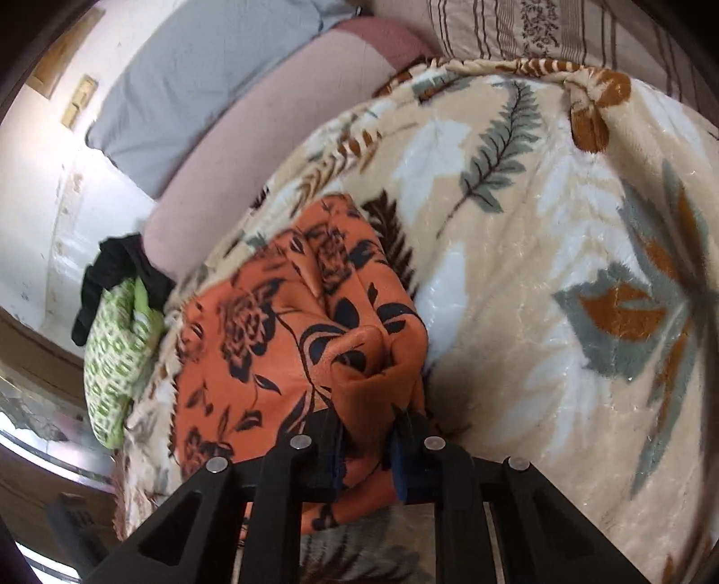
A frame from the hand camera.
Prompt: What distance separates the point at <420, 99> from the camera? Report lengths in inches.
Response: Approx. 11.5 inches

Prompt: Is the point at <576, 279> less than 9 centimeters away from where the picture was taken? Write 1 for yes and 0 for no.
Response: 0

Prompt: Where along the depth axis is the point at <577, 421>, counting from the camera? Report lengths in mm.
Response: Approx. 89 millimeters

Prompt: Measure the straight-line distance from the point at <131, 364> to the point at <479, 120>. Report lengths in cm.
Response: Approx. 74.7 centimeters

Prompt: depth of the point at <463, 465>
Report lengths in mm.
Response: Approx. 64 millimeters

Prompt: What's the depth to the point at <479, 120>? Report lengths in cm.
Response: Approx. 21.3 centimeters

